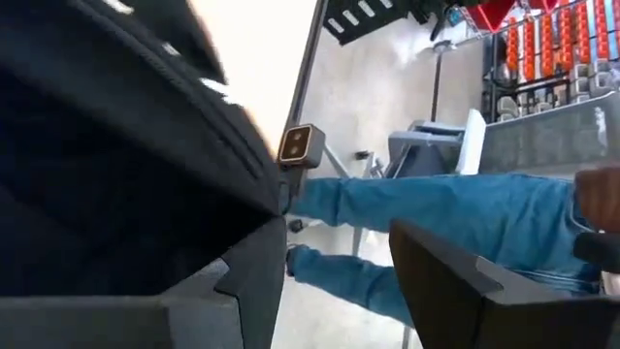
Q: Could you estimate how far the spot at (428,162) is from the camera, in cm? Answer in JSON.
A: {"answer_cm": 124.6}
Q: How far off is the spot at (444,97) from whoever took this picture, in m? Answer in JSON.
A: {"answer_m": 2.550}
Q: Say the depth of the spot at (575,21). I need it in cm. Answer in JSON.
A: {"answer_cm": 282.8}
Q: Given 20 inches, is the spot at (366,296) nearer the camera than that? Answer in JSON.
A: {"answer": false}
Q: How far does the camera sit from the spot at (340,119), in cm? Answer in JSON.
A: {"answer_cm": 159.4}
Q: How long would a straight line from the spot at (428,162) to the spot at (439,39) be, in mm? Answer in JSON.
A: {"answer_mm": 1648}
